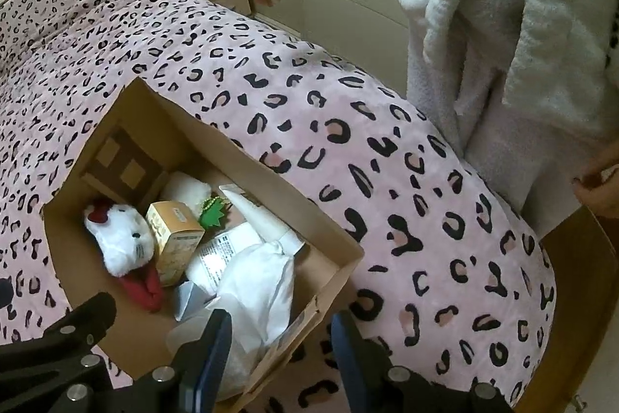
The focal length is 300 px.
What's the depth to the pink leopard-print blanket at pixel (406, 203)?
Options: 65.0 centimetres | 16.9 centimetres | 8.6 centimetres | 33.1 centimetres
33.1 centimetres
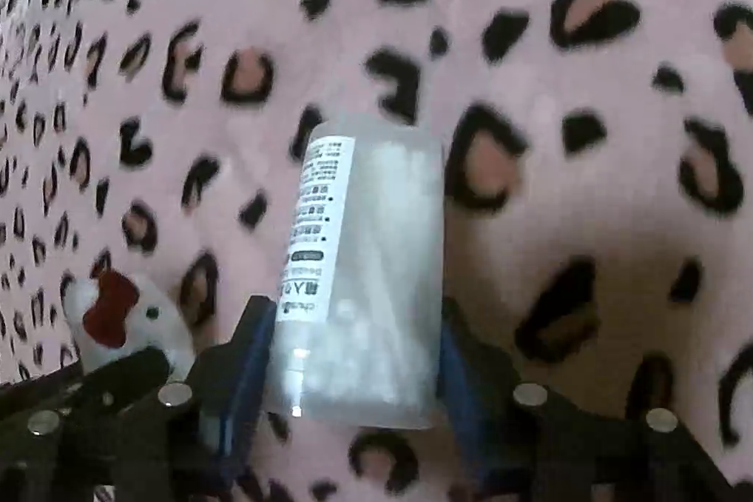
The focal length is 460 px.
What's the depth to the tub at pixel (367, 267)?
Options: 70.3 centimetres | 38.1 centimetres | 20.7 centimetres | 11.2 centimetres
11.2 centimetres
